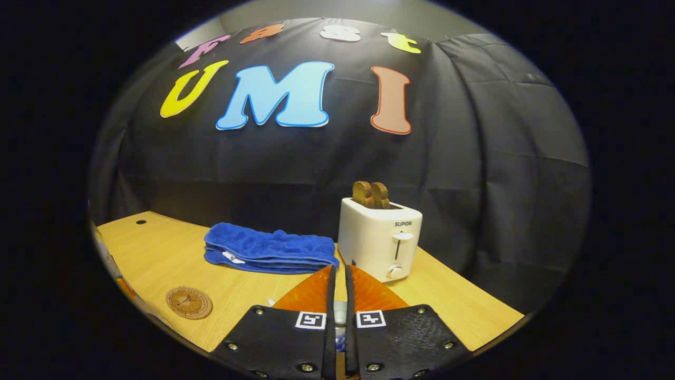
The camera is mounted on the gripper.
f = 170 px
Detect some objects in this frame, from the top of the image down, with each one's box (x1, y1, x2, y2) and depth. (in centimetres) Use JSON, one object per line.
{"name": "blue letter M", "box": [216, 62, 334, 130], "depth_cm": 41.4}
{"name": "white toaster", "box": [338, 198, 422, 282], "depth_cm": 26.5}
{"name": "blue towel", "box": [204, 223, 339, 274], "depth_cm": 33.0}

